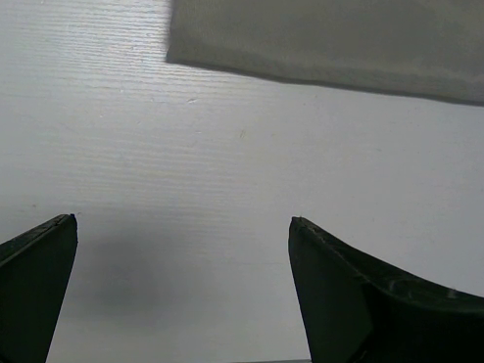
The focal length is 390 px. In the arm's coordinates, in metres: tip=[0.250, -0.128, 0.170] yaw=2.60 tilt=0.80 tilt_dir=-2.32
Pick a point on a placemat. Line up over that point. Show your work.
Placemat: at (349, 22)
Going straight down, the gripper lands at: (148, 181)
Error right in the image ≈ 0.158 m
Error up in the image ≈ 0.125 m
Image right, in the arm's axes = (cos(yaw), sin(yaw)) = (cos(2.60), sin(2.60)) = (-0.857, 0.516)
Image up, in the arm's axes = (-sin(yaw), cos(yaw)) = (-0.516, -0.857)
Move = error right × image right + error up × image up = 0.158 × (-0.857, 0.516) + 0.125 × (-0.516, -0.857) = (-0.200, -0.026) m
New position = tip + move = (0.250, -0.128) + (-0.200, -0.026) = (0.050, -0.154) m
Distance to move = √((-0.200)² + (-0.026)²) = 0.202 m
Lined up already (within 0.02 m)? 0.202 ≥ 0.02, so no
